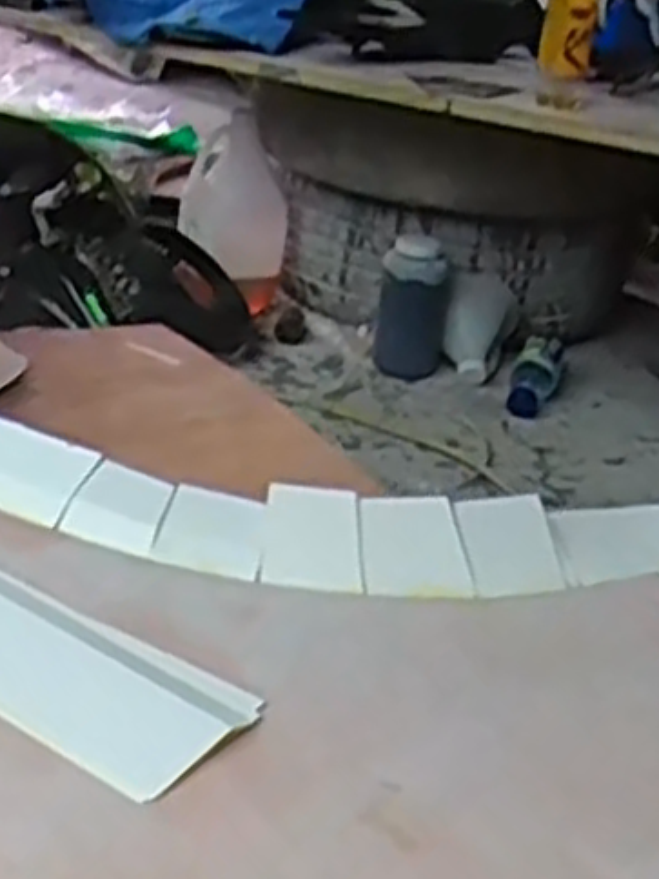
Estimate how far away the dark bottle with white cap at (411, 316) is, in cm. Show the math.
Edge pixels: (421, 234), (403, 379)
Physical size ≈ 20.7 cm
Size in the image = √((421 - 403)² + (379 - 234)²) = 146 px
Focal length ≈ 1250 px
Depth = focal length · physical size / size in the image = 1250 · 20.7 / 146 = 177.2 cm
